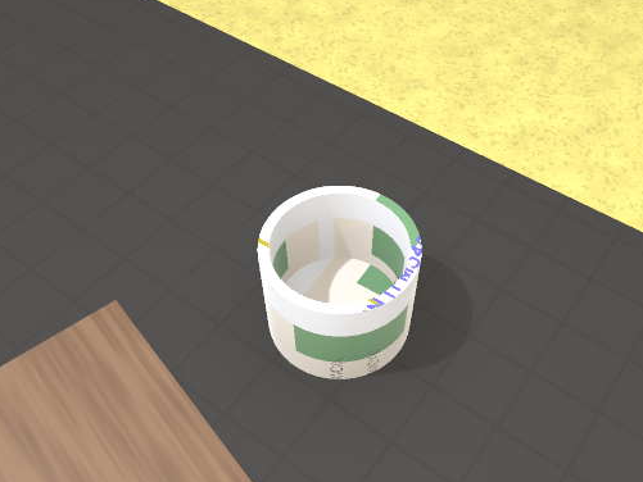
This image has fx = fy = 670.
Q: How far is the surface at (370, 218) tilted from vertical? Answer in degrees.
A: 0°
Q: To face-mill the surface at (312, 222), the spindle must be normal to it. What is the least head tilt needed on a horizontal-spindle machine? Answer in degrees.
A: 0°
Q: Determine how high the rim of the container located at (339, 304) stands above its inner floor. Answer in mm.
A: 39 millimeters
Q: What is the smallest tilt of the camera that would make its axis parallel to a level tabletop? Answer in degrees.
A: 51°
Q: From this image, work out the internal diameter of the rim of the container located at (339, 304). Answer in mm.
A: 49 millimeters
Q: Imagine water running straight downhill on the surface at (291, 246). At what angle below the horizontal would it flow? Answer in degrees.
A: 90°
